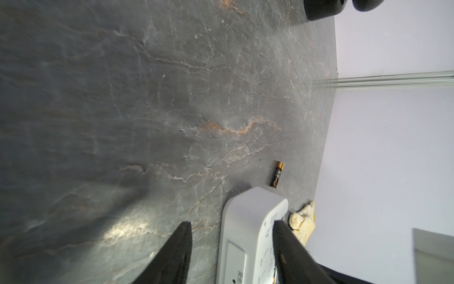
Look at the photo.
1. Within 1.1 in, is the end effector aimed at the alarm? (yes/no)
No
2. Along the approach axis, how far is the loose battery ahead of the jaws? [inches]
5.8 in along the approach axis.
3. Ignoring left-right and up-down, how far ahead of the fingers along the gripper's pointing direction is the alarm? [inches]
1.4 in ahead.
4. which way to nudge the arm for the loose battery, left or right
Right, that's it.
